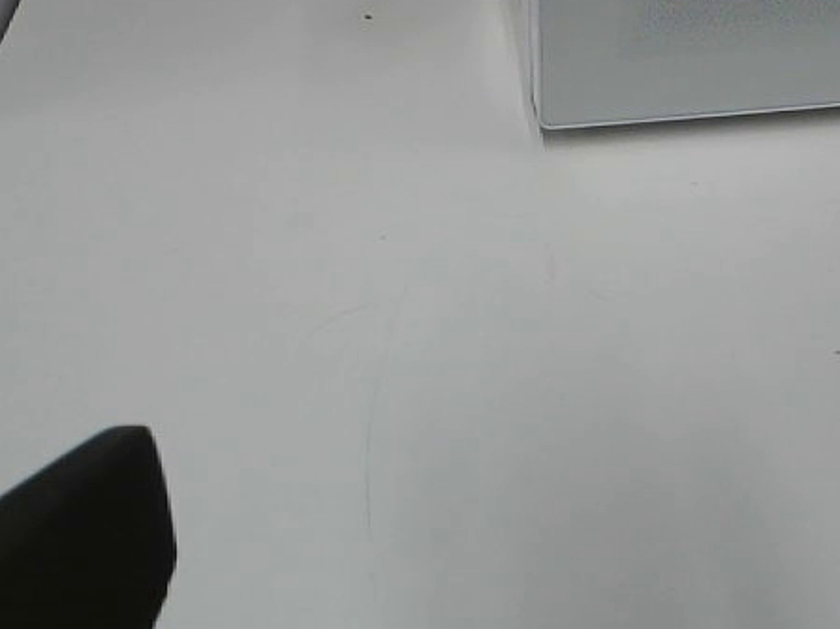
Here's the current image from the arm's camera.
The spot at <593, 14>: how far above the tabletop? It's 3.6 inches up.
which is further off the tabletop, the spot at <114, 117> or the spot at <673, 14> It's the spot at <673, 14>.
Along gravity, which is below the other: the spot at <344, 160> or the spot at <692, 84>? It's the spot at <344, 160>.
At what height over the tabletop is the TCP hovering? The tips are 9.7 inches up.
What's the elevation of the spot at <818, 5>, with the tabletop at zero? It's 3.2 inches up.
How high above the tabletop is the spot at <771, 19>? It's 3.0 inches up.
